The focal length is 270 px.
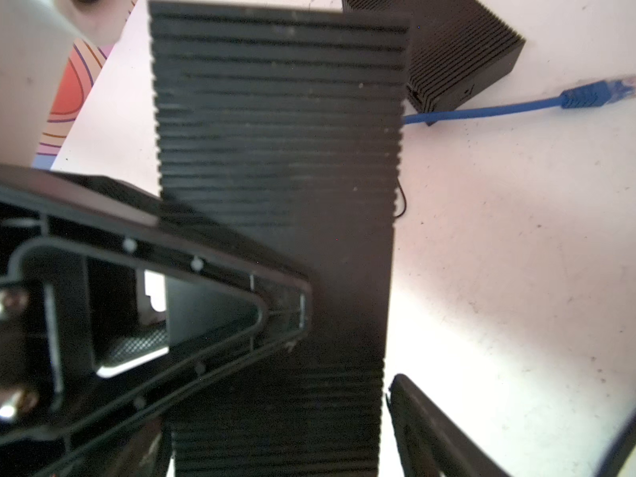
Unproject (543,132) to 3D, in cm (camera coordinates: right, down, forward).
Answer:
(15.8, -7.1, 21.6)

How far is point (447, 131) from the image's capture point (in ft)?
0.759

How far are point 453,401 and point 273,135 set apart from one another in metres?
0.212

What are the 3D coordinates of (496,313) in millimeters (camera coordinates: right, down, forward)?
(119, 48, 202)

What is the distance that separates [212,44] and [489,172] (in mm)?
219

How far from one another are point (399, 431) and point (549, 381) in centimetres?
15.4

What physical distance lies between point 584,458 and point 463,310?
0.092 m

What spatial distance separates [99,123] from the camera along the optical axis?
0.355m

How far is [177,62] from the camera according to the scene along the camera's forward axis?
0.058m

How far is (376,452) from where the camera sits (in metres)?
0.085

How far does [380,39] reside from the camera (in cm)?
6.7

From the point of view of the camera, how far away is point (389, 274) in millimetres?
77

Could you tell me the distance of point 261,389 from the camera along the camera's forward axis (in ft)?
0.244

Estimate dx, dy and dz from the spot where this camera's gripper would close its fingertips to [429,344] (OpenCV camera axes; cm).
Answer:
(9.4, 2.2, 11.5)

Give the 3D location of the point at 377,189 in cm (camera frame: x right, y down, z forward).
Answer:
(1.5, -1.2, 7.2)

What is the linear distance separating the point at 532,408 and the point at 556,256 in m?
0.092

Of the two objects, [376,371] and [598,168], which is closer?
[376,371]

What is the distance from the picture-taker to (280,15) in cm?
6.1

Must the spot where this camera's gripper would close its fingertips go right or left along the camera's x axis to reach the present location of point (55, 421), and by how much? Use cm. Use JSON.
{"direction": "left", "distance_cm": 4.2}

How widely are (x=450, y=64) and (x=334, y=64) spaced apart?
0.190m

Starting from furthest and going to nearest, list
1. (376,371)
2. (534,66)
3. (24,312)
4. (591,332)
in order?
(534,66) > (591,332) > (376,371) > (24,312)

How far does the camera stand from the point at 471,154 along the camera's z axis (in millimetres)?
224

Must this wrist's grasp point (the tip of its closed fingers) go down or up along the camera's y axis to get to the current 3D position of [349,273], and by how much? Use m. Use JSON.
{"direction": "up", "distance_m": 0.041}

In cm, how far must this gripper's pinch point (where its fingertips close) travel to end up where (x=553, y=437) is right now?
19.1

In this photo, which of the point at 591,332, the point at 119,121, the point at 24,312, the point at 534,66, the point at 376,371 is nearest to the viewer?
the point at 24,312

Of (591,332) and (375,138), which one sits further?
(591,332)

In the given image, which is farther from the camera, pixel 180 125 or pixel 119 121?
pixel 119 121
